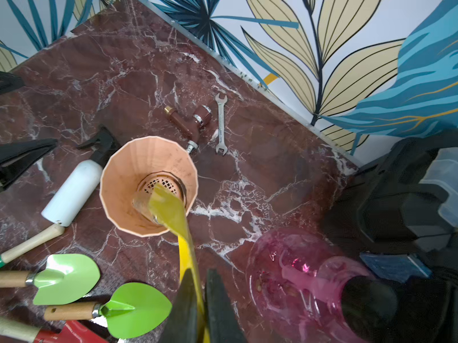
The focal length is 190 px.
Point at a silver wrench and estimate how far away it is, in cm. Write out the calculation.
Pixel: (221, 101)
Edge pixels: (221, 98), (221, 150)
Size in the image = 150 - 98 = 52 px
Real size ≈ 12.3 cm
Depth = focal length * real size / size in the image = 190 * 12.3 / 52 = 44.9 cm
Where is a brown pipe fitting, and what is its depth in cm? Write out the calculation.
Pixel: (191, 125)
Edge pixels: (179, 129), (211, 111)
Size in the image = sqrt((211 - 179)^2 + (129 - 111)^2) = 37 px
Real size ≈ 7.6 cm
Depth = focal length * real size / size in the image = 190 * 7.6 / 37 = 39.0 cm
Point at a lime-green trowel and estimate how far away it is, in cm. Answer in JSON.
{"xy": [70, 275], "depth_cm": 33.9}
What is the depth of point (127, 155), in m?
0.307
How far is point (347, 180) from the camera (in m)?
0.428
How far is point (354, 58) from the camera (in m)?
0.339
